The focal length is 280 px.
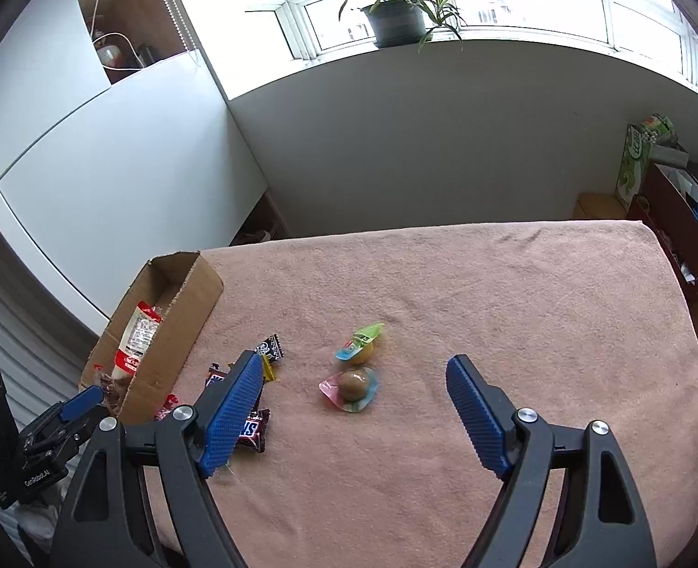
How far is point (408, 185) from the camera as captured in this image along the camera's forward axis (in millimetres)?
755

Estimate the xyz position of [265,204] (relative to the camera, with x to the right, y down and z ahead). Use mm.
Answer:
(-280, -265, 892)

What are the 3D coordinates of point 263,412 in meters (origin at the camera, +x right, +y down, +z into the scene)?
(-0.076, 0.115, 0.227)

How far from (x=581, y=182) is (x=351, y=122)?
2.222ft

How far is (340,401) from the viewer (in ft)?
0.733

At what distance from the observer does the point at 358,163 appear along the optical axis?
73.4 cm

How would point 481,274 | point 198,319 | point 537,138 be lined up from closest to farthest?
point 481,274
point 198,319
point 537,138

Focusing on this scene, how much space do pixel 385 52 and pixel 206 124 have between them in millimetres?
477

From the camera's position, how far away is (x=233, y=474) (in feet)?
0.654

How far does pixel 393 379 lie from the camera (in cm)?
22.6

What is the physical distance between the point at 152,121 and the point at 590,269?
0.793 meters

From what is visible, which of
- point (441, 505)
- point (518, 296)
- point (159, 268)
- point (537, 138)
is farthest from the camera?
point (537, 138)

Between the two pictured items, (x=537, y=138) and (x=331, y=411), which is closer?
(x=331, y=411)

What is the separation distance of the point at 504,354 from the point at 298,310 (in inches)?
8.36

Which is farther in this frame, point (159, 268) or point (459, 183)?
point (459, 183)

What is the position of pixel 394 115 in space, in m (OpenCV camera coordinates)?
(0.112, -0.413, 0.602)

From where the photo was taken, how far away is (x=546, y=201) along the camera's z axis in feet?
2.169

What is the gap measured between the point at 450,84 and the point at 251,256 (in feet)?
1.882

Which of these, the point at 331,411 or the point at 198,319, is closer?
the point at 331,411

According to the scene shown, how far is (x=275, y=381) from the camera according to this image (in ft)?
0.842

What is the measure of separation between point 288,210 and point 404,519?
0.913 m

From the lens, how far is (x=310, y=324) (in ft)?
0.946

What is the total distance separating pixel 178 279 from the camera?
409 millimetres
